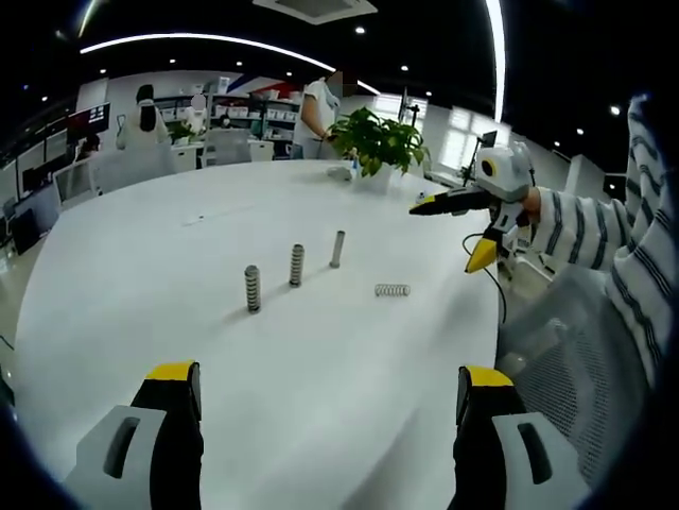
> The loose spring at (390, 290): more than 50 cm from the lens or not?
no
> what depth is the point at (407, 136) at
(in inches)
Around 27.1 in.
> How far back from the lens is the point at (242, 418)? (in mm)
The depth is 140 mm.
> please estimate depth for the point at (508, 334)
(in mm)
Estimated at 264 mm.
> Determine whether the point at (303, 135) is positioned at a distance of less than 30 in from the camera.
no
